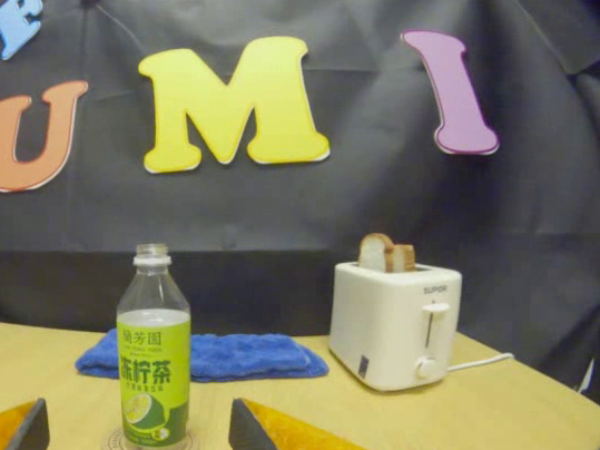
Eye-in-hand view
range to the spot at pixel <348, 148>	0.626 meters.
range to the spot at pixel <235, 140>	0.633 meters.
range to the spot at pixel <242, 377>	0.436 meters.
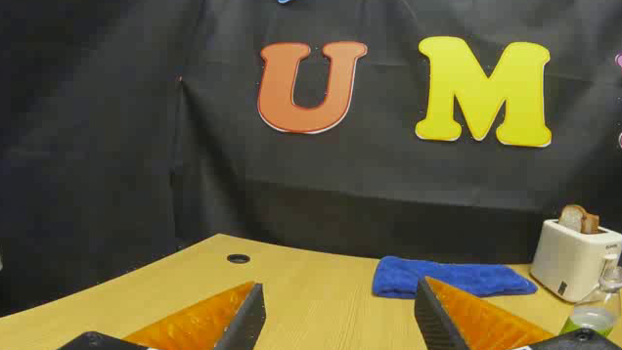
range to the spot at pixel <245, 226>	0.855 meters.
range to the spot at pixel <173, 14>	0.802 meters.
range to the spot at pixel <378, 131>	0.714 meters.
